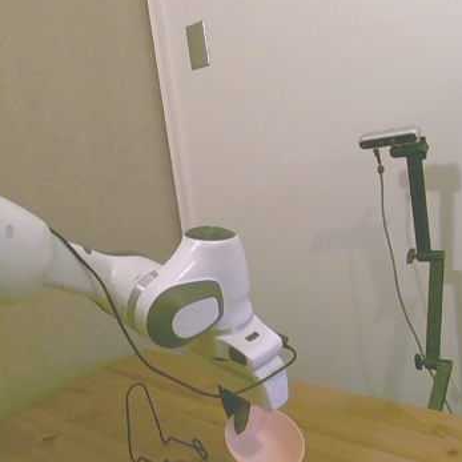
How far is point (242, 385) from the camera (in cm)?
75.8
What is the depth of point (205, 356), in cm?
80.8
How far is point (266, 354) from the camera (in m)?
0.70
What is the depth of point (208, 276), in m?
0.67
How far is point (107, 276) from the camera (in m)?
0.70
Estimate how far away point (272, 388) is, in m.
0.71
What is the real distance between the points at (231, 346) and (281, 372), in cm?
8.0
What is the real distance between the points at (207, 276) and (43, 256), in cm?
21.8
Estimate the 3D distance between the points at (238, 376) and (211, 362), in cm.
6.2
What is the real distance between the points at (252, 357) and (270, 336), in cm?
4.9
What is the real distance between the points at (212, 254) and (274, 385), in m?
0.20
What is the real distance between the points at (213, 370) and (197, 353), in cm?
3.9
